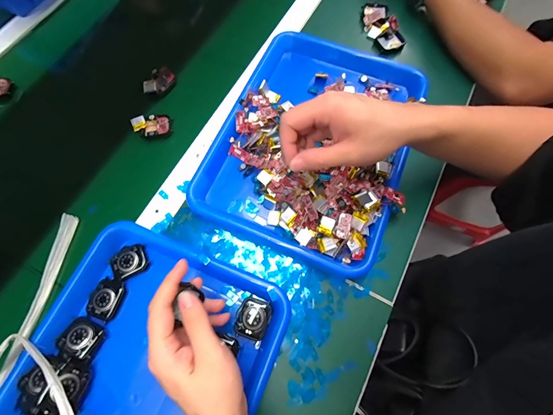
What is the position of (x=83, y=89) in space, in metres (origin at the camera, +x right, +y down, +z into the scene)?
(-0.449, -0.273, 0.658)

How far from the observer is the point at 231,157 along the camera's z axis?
1.348ft

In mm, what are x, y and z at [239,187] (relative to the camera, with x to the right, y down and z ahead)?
(-52, -27, 397)

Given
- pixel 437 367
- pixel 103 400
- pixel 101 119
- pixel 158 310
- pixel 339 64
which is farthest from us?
pixel 101 119

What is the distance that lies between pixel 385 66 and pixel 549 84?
21.7 cm

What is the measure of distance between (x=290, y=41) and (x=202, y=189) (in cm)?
27.8

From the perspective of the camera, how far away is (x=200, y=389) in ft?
0.73

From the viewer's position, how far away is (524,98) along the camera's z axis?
16.66 inches

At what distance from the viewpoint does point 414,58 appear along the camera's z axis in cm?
50.0

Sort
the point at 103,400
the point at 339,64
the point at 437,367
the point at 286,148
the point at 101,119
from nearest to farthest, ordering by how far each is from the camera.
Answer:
the point at 286,148, the point at 103,400, the point at 437,367, the point at 339,64, the point at 101,119

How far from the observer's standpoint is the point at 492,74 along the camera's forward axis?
430 mm

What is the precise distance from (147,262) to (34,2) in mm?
519

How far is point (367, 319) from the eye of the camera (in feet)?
1.13

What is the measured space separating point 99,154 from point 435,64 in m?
0.82

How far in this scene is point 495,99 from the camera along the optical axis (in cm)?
44.2

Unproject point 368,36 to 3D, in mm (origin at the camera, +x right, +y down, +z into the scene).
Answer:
(156, -291, 486)

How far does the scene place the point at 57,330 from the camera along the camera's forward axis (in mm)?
326

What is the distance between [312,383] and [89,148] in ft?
2.52

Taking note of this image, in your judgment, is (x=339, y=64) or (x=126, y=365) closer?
(x=126, y=365)

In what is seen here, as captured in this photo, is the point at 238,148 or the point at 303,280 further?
the point at 238,148

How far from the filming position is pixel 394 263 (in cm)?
36.6

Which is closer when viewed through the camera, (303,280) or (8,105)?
(303,280)

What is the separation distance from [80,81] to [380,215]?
709 mm
